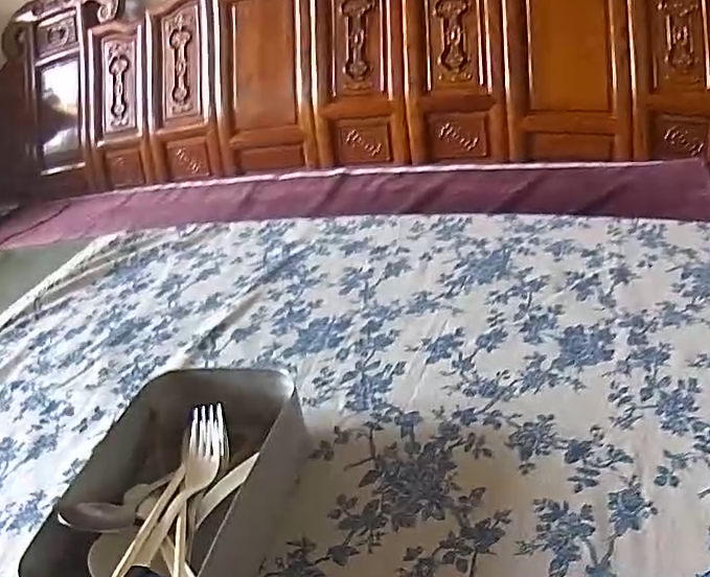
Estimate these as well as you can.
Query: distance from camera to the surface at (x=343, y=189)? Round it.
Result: 4 feet
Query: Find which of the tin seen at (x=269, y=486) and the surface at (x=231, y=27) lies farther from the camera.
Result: the surface at (x=231, y=27)
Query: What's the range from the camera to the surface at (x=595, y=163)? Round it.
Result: 4 feet
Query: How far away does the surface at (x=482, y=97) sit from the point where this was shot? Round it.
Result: 4 feet
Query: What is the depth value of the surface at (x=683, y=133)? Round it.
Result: 4 feet
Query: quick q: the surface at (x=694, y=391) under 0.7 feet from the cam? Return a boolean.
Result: false
